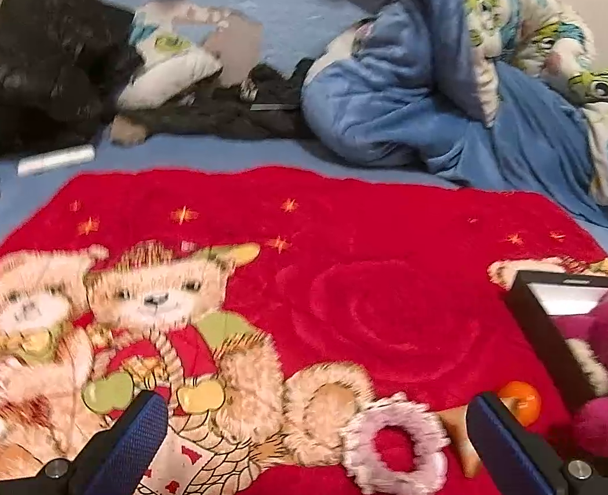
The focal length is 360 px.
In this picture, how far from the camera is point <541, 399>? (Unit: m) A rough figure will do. Somewhere near 0.23 m.
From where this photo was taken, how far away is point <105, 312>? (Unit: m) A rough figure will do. Around 0.26 m.
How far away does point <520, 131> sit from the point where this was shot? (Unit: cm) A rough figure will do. Its depth is about 66 cm.
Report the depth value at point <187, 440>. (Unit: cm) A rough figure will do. Somewhere near 18 cm.
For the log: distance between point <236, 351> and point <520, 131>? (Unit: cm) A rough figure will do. 76 cm or so.
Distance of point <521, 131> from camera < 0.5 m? Nope.
